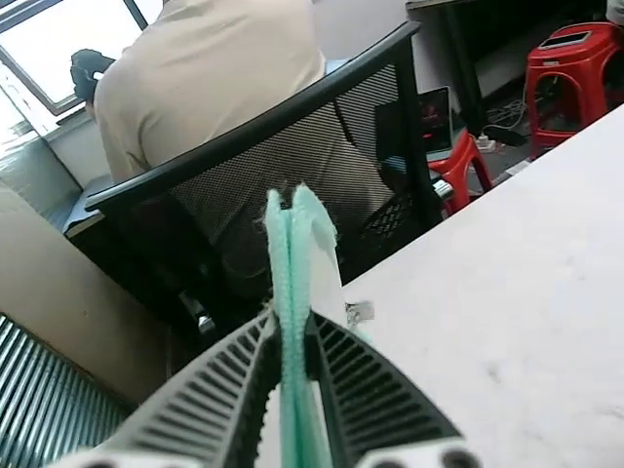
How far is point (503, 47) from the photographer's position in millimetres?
2175

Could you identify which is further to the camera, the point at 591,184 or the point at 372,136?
the point at 372,136

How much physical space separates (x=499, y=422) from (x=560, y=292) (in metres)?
0.116

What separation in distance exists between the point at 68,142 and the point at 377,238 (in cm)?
163.4

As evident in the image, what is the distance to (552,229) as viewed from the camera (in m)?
0.394

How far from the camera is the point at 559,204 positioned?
416 millimetres

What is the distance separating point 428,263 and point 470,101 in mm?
2054

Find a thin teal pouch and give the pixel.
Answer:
(297, 244)

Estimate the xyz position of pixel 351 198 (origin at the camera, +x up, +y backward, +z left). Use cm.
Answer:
(5.5, -66.6, -5.5)

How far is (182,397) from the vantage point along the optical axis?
0.093 meters

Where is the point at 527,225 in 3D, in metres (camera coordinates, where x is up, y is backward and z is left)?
(0.009, -0.414, -0.199)

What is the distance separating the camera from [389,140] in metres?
0.637

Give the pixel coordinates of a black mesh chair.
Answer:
(293, 166)

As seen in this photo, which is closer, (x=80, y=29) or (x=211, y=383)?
(x=211, y=383)

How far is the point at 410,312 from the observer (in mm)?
406

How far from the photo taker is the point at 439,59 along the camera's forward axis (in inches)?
86.57

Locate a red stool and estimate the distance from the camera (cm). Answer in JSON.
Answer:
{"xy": [575, 58], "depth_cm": 159.6}

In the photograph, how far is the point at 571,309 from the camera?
12.76 inches

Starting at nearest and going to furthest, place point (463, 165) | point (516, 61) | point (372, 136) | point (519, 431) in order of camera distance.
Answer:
point (519, 431)
point (372, 136)
point (463, 165)
point (516, 61)
